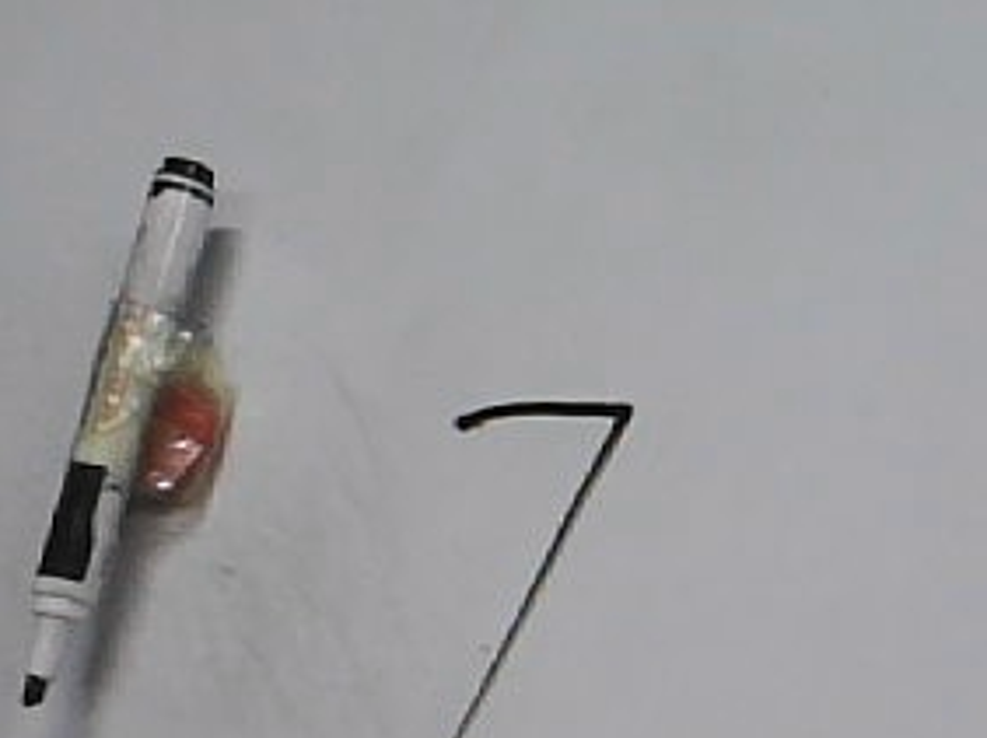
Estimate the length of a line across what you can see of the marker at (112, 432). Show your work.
Actual size ≈ 13.6 cm
Edges: (26, 704), (198, 165)
Apparent size = √((198 − 26)² + (704 − 165)²) = 566 px
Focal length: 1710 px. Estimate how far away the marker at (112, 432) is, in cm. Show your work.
Distance = focal length × actual size ÷ apparent size = 1710 × 13.6 ÷ 566 = 41.1 cm
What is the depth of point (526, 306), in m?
0.402
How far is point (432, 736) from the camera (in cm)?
37.9
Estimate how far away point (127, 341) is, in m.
0.413
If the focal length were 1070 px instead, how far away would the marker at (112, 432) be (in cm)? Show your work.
Distance = focal length × actual size ÷ apparent size = 1070 × 13.6 ÷ 566 = 25.7 cm
